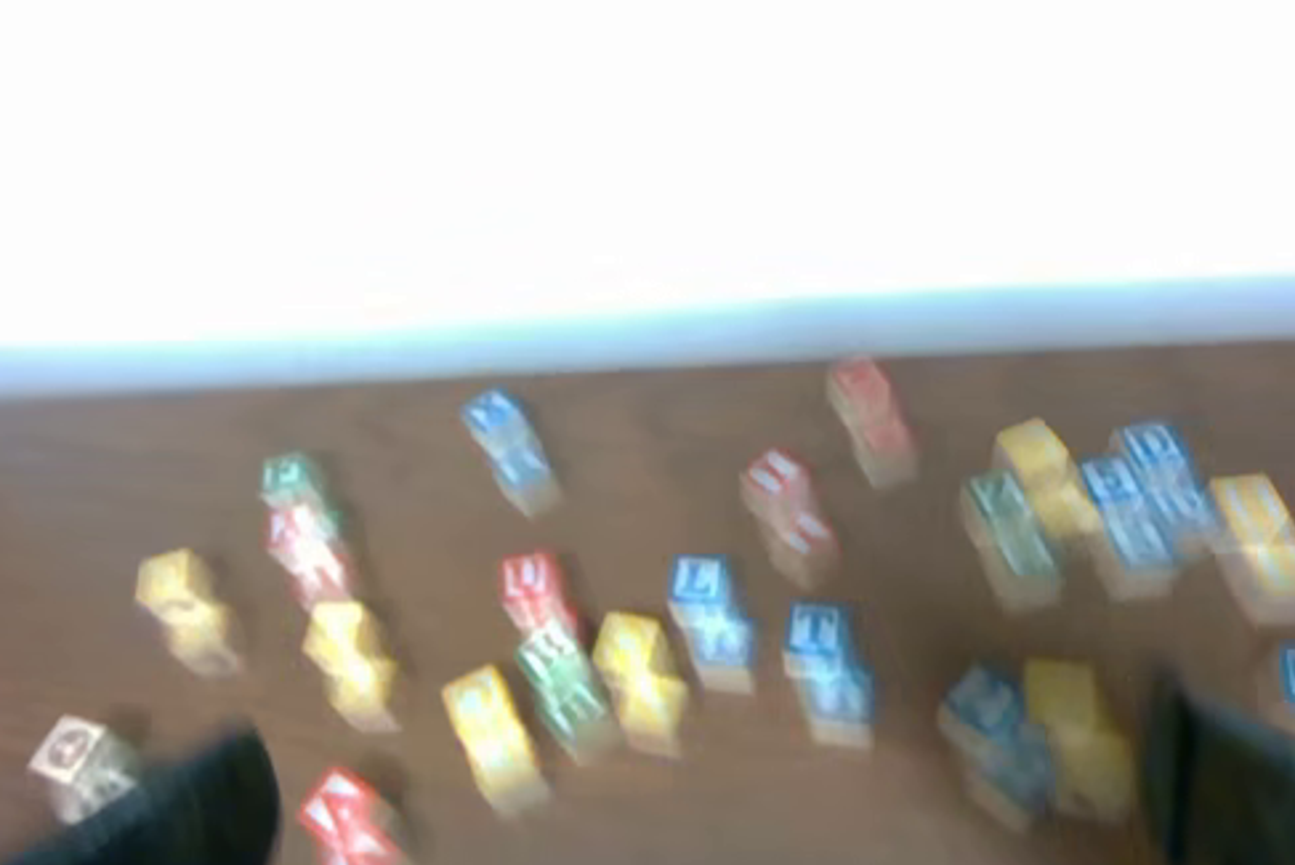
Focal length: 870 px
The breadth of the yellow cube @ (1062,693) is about 3.4 cm.
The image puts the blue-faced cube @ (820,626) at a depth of 44.5 cm.
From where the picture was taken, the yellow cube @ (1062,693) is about 40.9 cm away.
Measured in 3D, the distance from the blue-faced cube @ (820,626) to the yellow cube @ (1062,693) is 11.9 cm.
